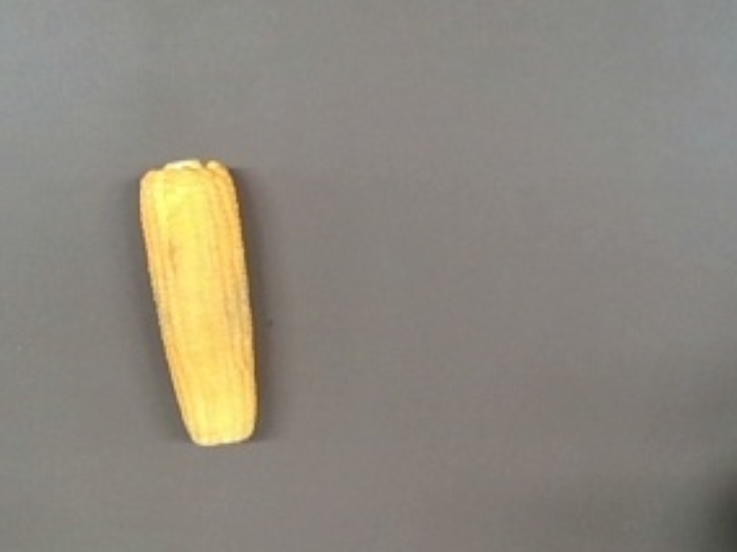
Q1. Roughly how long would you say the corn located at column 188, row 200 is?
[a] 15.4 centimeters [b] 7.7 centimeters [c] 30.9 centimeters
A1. [a] 15.4 centimeters

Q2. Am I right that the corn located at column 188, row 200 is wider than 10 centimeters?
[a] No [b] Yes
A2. [a] No

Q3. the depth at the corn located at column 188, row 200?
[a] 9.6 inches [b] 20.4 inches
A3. [b] 20.4 inches

